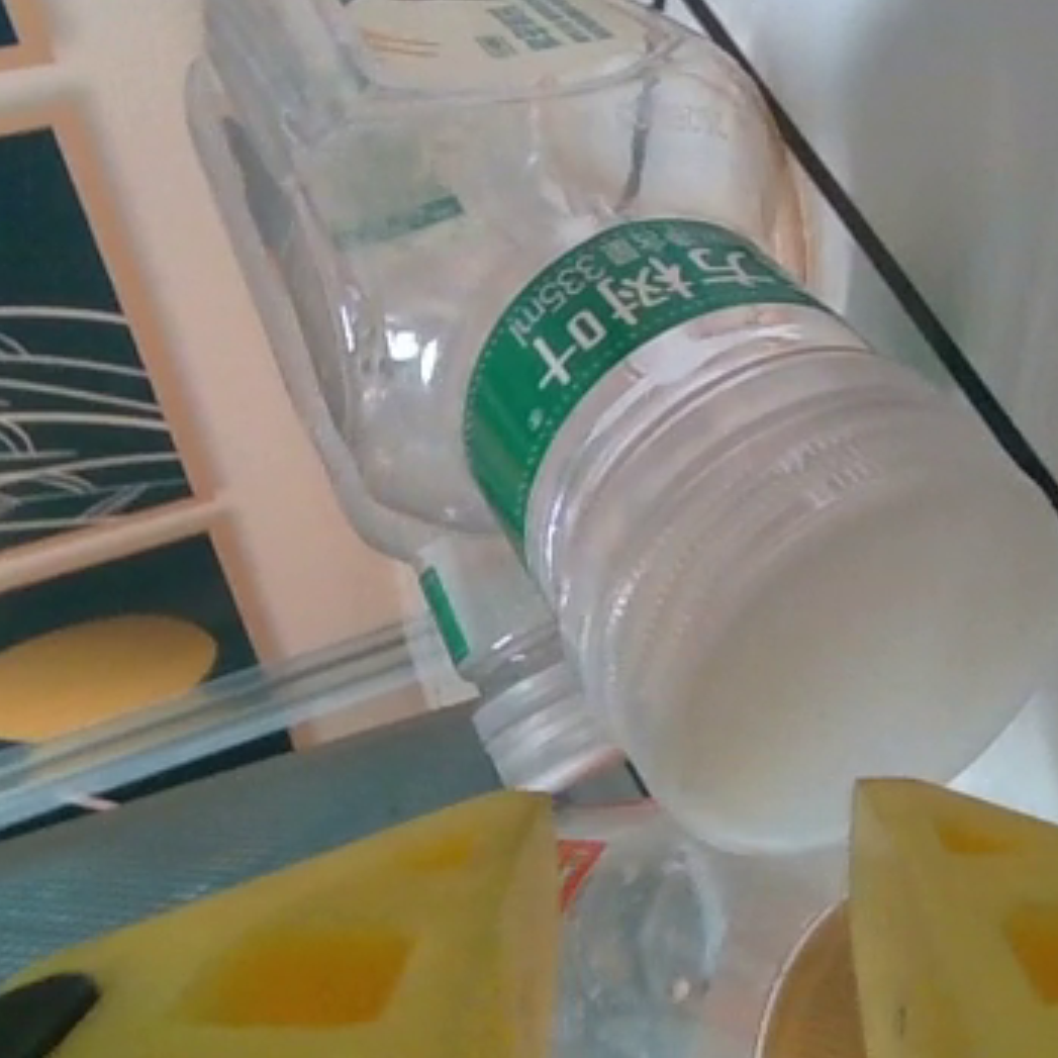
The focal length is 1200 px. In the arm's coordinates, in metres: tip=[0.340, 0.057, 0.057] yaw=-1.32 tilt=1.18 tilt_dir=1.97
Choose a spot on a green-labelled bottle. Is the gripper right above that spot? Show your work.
Green-labelled bottle: at (674, 480)
Going straight down, the gripper lands at: (796, 808)
Error right in the picture ≈ -0.016 m
Error up in the picture ≈ 0.023 m
Picture right, in the arm's axes = (cos(yaw), sin(yaw)) = (cos(-1.32), sin(-1.32)) = (0.248, -0.969)
Picture up, in the arm's axes = (-sin(yaw), cos(yaw)) = (0.969, 0.248)
Move = error right × picture right + error up × picture up = -0.016 × (0.248, -0.969) + 0.023 × (0.969, 0.248) = (0.018, 0.021) m
Goal = tip + move = (0.340, 0.057) + (0.018, 0.021) = (0.358, 0.078) m
Distance to move = √(0.018² + 0.021²) = 0.028 m
Lined up (within 0.02 m)? 0.028 ≥ 0.02, so no
